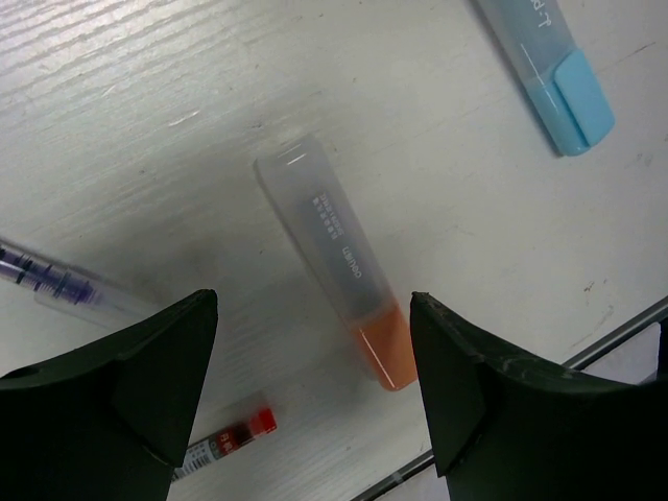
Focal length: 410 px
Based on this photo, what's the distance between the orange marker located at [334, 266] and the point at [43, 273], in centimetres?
About 10 cm
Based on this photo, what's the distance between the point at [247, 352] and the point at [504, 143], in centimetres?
About 14 cm
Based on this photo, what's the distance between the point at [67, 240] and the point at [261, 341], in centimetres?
About 8 cm
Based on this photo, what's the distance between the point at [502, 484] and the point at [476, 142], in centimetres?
About 14 cm
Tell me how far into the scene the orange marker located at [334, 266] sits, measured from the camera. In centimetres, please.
About 16 cm
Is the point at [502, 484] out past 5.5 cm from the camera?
Yep
